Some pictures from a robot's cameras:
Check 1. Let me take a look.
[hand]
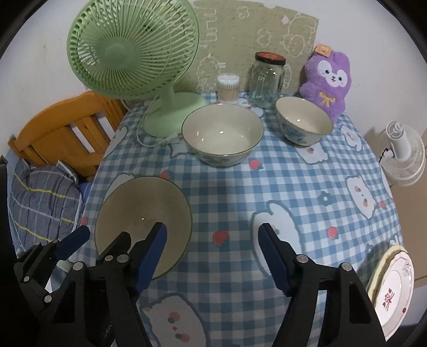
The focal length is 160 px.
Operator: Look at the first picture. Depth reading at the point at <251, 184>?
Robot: 26.7 centimeters.
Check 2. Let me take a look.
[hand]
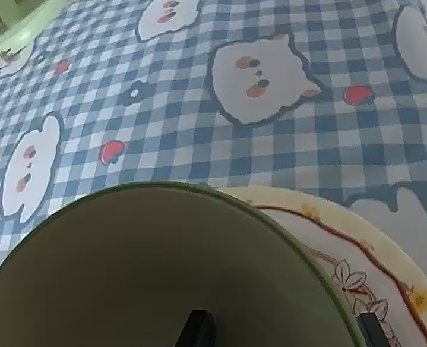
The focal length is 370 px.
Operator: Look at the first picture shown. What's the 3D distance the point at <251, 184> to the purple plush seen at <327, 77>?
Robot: 34.3 centimeters.
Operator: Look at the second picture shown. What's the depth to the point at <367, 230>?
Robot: 14.7 centimeters.
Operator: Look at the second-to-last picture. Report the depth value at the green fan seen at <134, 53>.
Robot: 14.4 centimeters.
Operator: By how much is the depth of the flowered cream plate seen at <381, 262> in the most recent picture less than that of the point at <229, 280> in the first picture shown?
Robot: 5.5 centimeters.
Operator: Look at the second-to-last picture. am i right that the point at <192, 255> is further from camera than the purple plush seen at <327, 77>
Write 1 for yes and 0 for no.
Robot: 0
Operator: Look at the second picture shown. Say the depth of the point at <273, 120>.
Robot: 25.7 centimeters.
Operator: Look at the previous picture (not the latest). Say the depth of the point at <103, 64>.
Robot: 14.3 centimeters.
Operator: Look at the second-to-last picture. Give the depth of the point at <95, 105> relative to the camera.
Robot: 37.8 centimeters.
